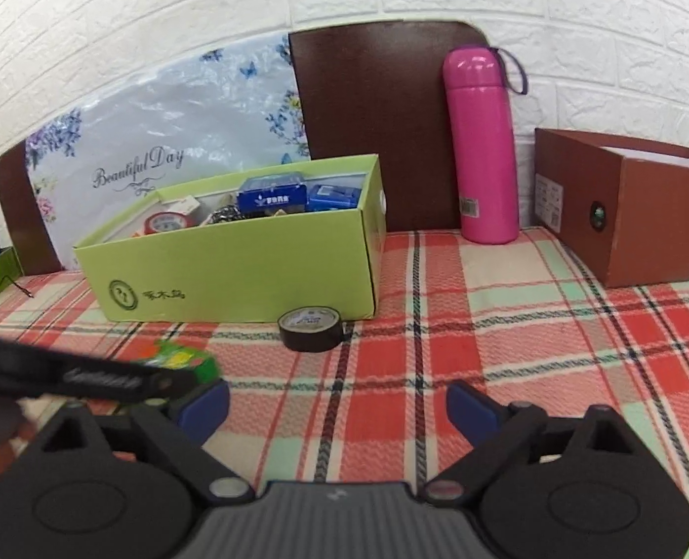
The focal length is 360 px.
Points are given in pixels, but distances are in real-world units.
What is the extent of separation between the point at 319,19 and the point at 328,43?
4.3 cm

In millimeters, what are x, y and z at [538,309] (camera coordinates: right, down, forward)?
(147, 22, 251)

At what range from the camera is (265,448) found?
187mm

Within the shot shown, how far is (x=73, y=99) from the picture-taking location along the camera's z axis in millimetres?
400

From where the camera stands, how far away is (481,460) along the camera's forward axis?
6.4cm

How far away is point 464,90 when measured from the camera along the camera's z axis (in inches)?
11.87

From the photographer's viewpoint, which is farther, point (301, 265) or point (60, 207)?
point (60, 207)

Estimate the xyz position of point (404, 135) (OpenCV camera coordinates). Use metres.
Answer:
(0.066, -0.158, 0.377)

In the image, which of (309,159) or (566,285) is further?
(309,159)

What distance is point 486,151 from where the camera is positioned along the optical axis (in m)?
0.317

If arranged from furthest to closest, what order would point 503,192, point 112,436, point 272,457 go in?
point 503,192 > point 272,457 > point 112,436

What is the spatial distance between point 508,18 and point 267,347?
0.433 metres

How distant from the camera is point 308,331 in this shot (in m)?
0.251

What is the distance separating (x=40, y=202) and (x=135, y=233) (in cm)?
30.3

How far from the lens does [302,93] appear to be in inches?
14.47

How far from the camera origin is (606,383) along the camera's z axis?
0.592 ft

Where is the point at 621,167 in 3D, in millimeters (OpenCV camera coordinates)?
(204, -84, 205)

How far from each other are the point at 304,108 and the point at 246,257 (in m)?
0.212

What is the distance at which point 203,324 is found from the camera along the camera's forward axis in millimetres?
302

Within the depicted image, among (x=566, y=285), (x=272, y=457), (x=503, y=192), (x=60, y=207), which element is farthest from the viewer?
(x=60, y=207)

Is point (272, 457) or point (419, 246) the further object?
point (419, 246)

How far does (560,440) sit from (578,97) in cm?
44.2

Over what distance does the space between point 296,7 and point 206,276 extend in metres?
0.323
